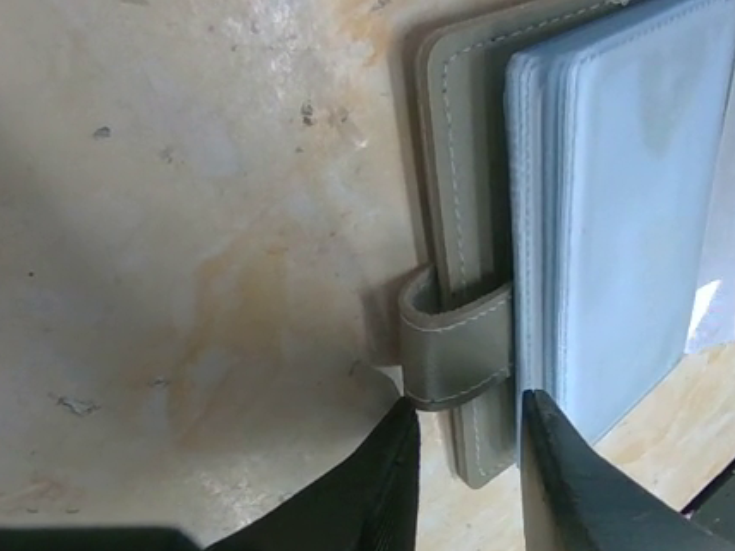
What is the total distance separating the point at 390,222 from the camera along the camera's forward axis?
12.9 centimetres

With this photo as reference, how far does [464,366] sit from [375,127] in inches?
1.83

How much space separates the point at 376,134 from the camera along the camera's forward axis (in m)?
0.121

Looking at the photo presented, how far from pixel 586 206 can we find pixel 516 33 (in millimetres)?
31

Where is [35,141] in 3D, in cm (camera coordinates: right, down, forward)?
(-4.0, -1.6, 9.7)

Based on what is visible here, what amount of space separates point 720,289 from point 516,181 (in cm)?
8.5

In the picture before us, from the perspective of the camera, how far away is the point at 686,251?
16.0 centimetres

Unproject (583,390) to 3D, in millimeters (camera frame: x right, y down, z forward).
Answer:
(46, 24, 151)

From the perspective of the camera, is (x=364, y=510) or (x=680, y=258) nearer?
(x=364, y=510)

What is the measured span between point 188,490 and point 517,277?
68 mm

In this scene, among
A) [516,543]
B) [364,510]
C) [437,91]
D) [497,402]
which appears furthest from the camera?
[516,543]

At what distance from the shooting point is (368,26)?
11.2cm

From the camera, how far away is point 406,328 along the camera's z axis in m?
0.131

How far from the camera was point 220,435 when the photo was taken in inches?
5.09

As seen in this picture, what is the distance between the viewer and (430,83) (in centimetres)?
11.6

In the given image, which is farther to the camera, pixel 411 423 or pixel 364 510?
pixel 411 423

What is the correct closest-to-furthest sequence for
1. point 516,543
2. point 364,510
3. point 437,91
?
point 364,510, point 437,91, point 516,543

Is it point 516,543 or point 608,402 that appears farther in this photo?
point 516,543

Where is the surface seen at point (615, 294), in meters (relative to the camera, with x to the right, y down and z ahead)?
(0.050, 0.004, 0.145)

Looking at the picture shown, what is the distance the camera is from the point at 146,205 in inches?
4.21

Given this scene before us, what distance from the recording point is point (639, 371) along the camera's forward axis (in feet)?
0.547

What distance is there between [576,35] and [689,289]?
0.254 ft
